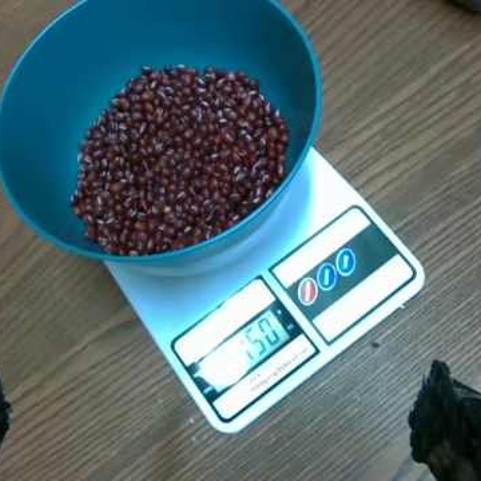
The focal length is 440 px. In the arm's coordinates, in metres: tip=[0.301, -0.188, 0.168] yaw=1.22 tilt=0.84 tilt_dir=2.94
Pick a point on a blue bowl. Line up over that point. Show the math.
Blue bowl: at (114, 35)
Where the gripper would land: (262, 404)
Error right in the picture: about -0.079 m
Error up in the picture: about 0.207 m
Picture right, in the arm's axes = (cos(yaw), sin(yaw)) = (cos(1.22), sin(1.22)) = (0.344, 0.939)
Picture up, in the arm's axes = (-sin(yaw), cos(yaw)) = (-0.939, 0.344)
Move = error right * picture right + error up * picture up = -0.079 * (0.344, 0.939) + 0.207 * (-0.939, 0.344) = (-0.222, -0.003) m
Goal = tip + move = (0.301, -0.188) + (-0.222, -0.003) = (0.079, -0.191) m
Distance to move = sqrt((-0.222)^2 + (-0.003)^2) = 0.222 m
Lined up before the move (within 0.02 m)? 0.222 >= 0.02, so no
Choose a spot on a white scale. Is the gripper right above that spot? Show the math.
White scale: at (253, 319)
Where the gripper would land: (262, 404)
Error right in the picture: about -0.003 m
Error up in the picture: about 0.047 m
Picture right, in the arm's axes = (cos(yaw), sin(yaw)) = (cos(1.22), sin(1.22)) = (0.344, 0.939)
Picture up, in the arm's axes = (-sin(yaw), cos(yaw)) = (-0.939, 0.344)
Move = error right * picture right + error up * picture up = -0.003 * (0.344, 0.939) + 0.047 * (-0.939, 0.344) = (-0.045, 0.013) m
Goal = tip + move = (0.301, -0.188) + (-0.045, 0.013) = (0.256, -0.175) m
Distance to move = sqrt((-0.045)^2 + 0.013^2) = 0.047 m
Lined up (within 0.02 m)? 0.047 >= 0.02, so no
